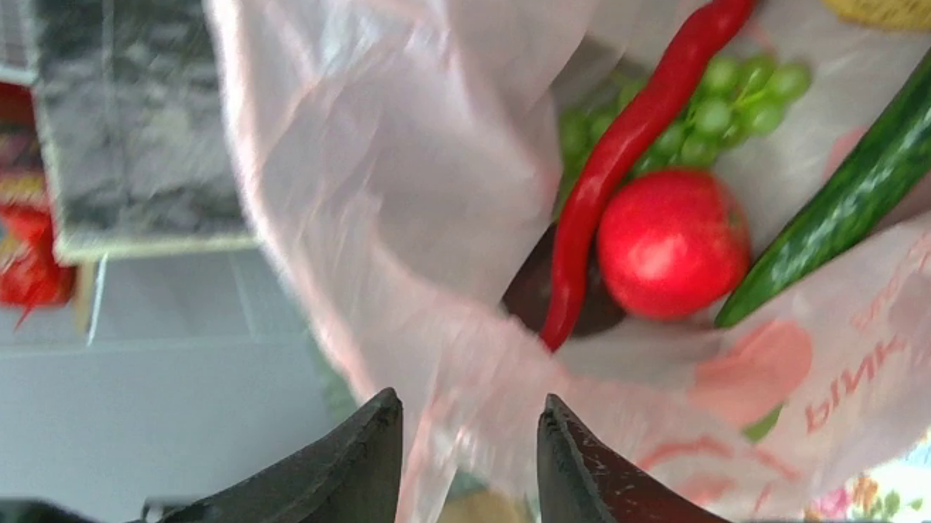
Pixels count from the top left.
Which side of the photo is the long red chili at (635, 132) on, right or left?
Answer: Right.
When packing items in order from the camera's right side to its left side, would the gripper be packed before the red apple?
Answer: No.
